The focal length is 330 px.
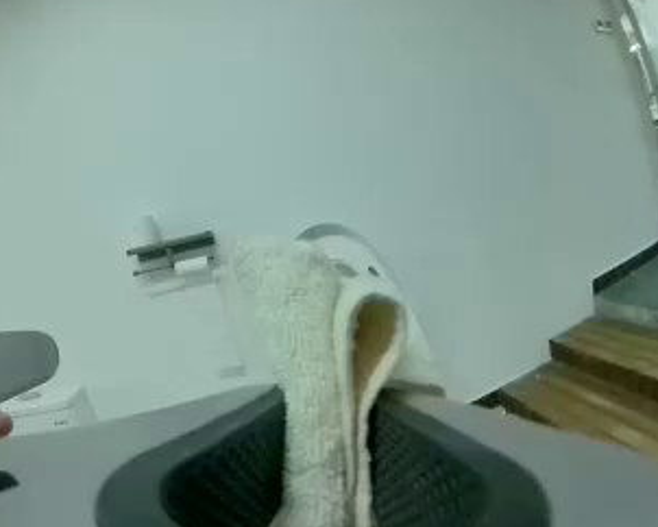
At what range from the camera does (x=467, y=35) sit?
1.248 m

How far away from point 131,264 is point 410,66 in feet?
4.420

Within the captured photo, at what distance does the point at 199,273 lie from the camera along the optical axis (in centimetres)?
105.0

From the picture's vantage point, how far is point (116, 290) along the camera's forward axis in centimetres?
107.6

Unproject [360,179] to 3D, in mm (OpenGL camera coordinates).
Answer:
(120, 315, -1207)

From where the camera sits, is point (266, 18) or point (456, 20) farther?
point (456, 20)

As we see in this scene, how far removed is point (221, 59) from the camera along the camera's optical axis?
3.513 feet

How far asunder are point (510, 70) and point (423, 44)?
47.6 cm

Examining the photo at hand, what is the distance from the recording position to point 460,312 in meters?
1.330

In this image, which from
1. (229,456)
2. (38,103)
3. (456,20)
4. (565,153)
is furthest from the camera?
(565,153)

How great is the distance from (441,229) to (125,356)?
4.304 feet

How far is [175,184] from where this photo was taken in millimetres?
1084

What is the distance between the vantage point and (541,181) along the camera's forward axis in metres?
1.366

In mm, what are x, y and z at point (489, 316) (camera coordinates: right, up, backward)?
(697, -242, -1360)

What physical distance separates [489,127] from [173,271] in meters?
1.425

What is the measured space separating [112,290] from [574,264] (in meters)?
2.048

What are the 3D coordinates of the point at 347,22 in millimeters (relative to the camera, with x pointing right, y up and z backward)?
(77, 987, -1145)

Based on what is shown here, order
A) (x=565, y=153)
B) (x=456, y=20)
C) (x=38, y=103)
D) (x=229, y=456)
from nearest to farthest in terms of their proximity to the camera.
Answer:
(x=229, y=456) < (x=38, y=103) < (x=456, y=20) < (x=565, y=153)

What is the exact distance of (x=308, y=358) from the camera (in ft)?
0.318

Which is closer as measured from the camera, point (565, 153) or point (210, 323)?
point (210, 323)

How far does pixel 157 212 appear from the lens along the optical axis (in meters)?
1.081

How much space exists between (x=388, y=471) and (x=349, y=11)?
153.0cm
